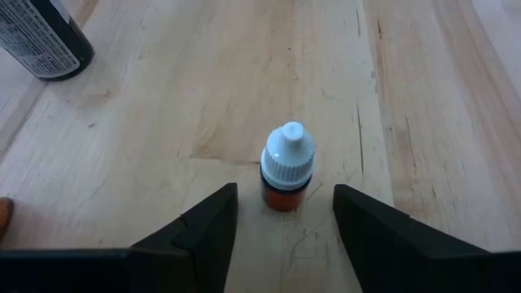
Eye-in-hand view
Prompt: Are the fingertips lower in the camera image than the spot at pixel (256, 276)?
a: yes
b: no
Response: b

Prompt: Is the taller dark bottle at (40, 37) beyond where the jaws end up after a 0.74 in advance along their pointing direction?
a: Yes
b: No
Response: a

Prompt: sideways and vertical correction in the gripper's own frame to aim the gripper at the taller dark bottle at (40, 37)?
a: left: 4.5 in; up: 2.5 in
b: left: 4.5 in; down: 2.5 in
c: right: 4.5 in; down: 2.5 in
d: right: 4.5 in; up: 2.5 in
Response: a

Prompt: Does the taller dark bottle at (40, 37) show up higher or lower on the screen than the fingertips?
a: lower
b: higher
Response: b

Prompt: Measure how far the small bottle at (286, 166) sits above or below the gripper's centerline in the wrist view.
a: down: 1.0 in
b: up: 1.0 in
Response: b

